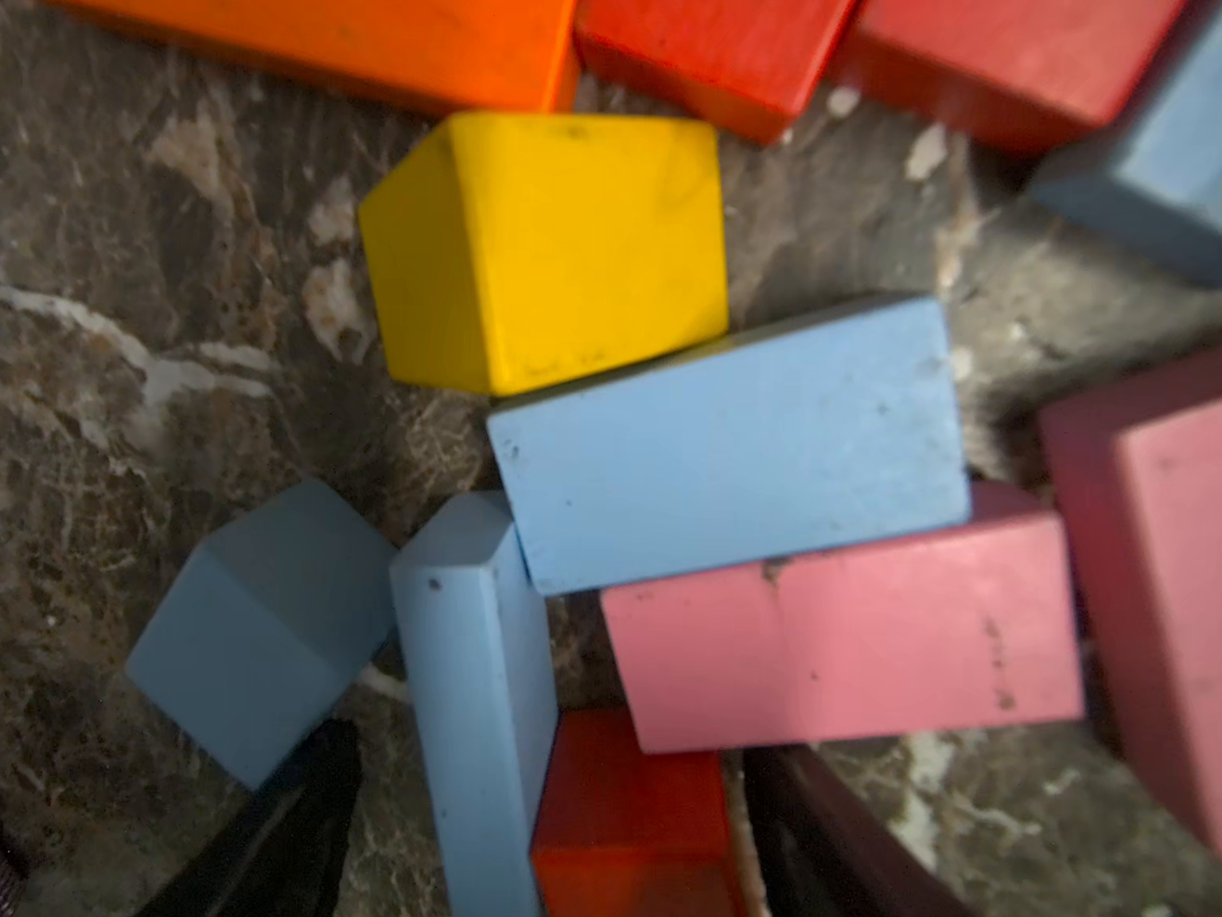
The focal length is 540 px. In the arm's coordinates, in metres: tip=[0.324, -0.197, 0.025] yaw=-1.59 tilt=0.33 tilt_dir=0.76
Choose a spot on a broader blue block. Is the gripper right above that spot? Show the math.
Broader blue block: at (732, 461)
Spot straight below the gripper: (541, 740)
Offset right in the image ≈ 0.027 m
Offset up in the image ≈ 0.053 m
Image right, in the arm's axes = (cos(yaw), sin(yaw)) = (cos(-1.59), sin(-1.59)) = (-0.019, -1.000)
Image up, in the arm's axes = (-sin(yaw), cos(yaw)) = (1.000, -0.019)
Move = offset right × image right + offset up × image up = 0.027 × (-0.019, -1.000) + 0.053 × (1.000, -0.019) = (0.052, -0.028) m
Target = tip + move = (0.324, -0.197) + (0.052, -0.028) = (0.376, -0.225) m
Distance to move = √(0.052² + (-0.028)²) = 0.059 m
Lined up (within 0.02 m)? 0.059 ≥ 0.02, so no
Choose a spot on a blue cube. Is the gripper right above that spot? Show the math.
Blue cube: at (262, 628)
Spot straight below the gripper: (541, 740)
Offset right in the image ≈ -0.037 m
Offset up in the image ≈ 0.028 m
Image right, in the arm's axes = (cos(yaw), sin(yaw)) = (cos(-1.59), sin(-1.59)) = (-0.019, -1.000)
Image up, in the arm's axes = (-sin(yaw), cos(yaw)) = (1.000, -0.019)
Move = offset right × image right + offset up × image up = -0.037 × (-0.019, -1.000) + 0.028 × (1.000, -0.019) = (0.029, 0.036) m
Target = tip + move = (0.324, -0.197) + (0.029, 0.036) = (0.353, -0.161) m
Distance to move = √(0.029² + 0.036²) = 0.046 m
Lined up (within 0.02 m)? 0.046 ≥ 0.02, so no
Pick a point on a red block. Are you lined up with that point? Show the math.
Red block: at (624, 827)
Spot straight below the gripper: (541, 740)
Offset right in the image ≈ 0.016 m
Offset up in the image ≈ 0.002 m
Image right, in the arm's axes = (cos(yaw), sin(yaw)) = (cos(-1.59), sin(-1.59)) = (-0.019, -1.000)
Image up, in the arm's axes = (-sin(yaw), cos(yaw)) = (1.000, -0.019)
Move = offset right × image right + offset up × image up = 0.016 × (-0.019, -1.000) + 0.002 × (1.000, -0.019) = (0.002, -0.016) m
Target = tip + move = (0.324, -0.197) + (0.002, -0.016) = (0.326, -0.213) m
Distance to move = √(0.002² + (-0.016)²) = 0.016 m
Lined up (within 0.02 m)? 0.016 < 0.02, so yes
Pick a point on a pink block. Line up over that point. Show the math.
Pink block: at (843, 644)
Spot straight below the gripper: (541, 740)
Offset right in the image ≈ 0.044 m
Offset up in the image ≈ 0.028 m
Image right, in the arm's axes = (cos(yaw), sin(yaw)) = (cos(-1.59), sin(-1.59)) = (-0.019, -1.000)
Image up, in the arm's axes = (-sin(yaw), cos(yaw)) = (1.000, -0.019)
Move = offset right × image right + offset up × image up = 0.044 × (-0.019, -1.000) + 0.028 × (1.000, -0.019) = (0.027, -0.045) m
Target = tip + move = (0.324, -0.197) + (0.027, -0.045) = (0.351, -0.242) m
Distance to move = √(0.027² + (-0.045)²) = 0.052 m
Lined up already (within 0.02 m)? 0.052 ≥ 0.02, so no
